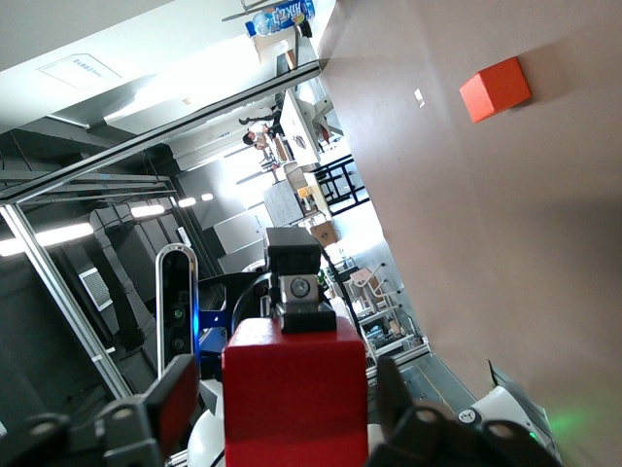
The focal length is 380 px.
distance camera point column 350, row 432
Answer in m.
0.162
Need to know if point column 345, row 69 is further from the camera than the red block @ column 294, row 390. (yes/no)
Yes
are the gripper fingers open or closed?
open, spread apart
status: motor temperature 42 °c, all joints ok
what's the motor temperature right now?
the motor temperature is 42 °c.
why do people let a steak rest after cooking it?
resting helps the meat hold on to its juices when you cut it.
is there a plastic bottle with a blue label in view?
yes, there is
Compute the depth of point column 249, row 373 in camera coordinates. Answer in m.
0.160
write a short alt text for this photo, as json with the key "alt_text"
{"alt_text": "sideways view from a robot gripper in a workshop, with red blocks and a bottle in sight"}
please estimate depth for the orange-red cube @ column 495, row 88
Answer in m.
0.425
